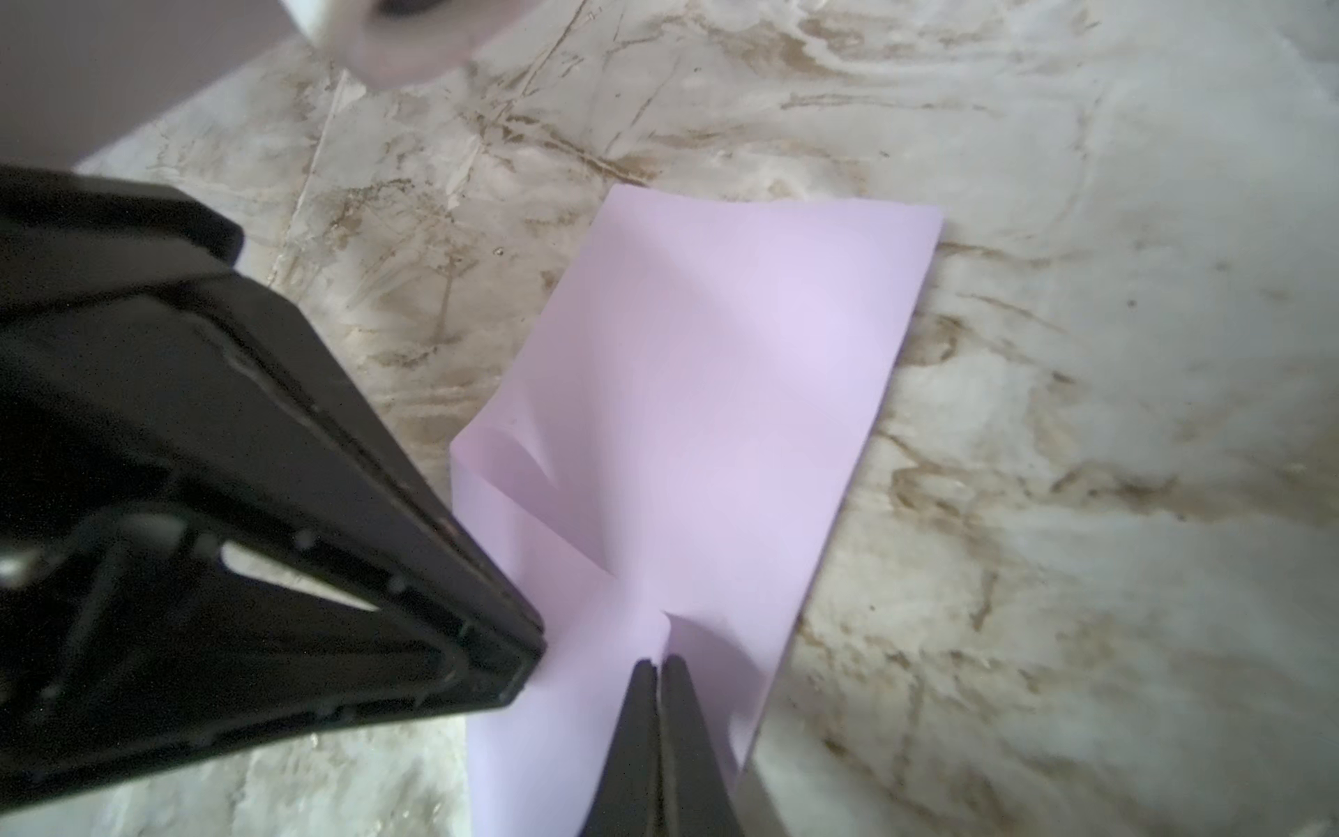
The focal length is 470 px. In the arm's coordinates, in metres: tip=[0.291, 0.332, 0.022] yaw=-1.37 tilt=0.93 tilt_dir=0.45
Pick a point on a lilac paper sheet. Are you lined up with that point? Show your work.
Lilac paper sheet: pixel (653, 460)
Going straight down, the gripper lands at: (663, 681)
Gap right in the image ~ -0.001 m
Gap up in the image ~ 0.045 m
Image right, in the arm's axes = (cos(yaw), sin(yaw)) = (cos(-1.37), sin(-1.37)) = (0.199, -0.980)
Image up, in the arm's axes = (-sin(yaw), cos(yaw)) = (0.980, 0.199)
Move = gap right * image right + gap up * image up = -0.001 * (0.199, -0.980) + 0.045 * (0.980, 0.199) = (0.044, 0.010) m
Goal = tip + move = (0.291, 0.332) + (0.044, 0.010) = (0.335, 0.342) m
Length of the move = sqrt(0.044**2 + 0.010**2) = 0.045 m
Lined up (within 0.02 m)? 0.045 >= 0.02, so no
